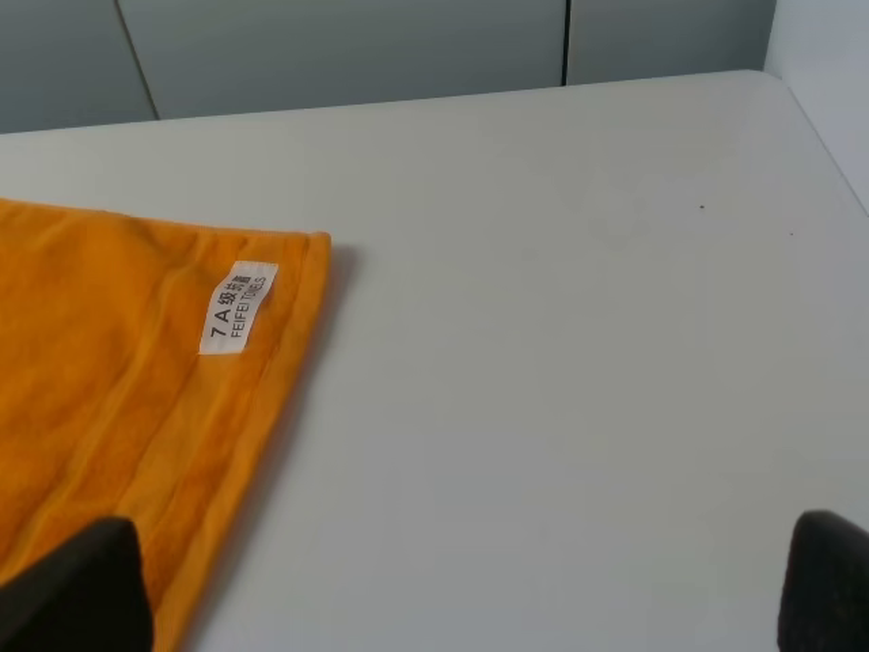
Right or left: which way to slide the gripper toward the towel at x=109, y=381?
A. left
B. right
A
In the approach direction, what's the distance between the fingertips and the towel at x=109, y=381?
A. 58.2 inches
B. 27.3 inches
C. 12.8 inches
C
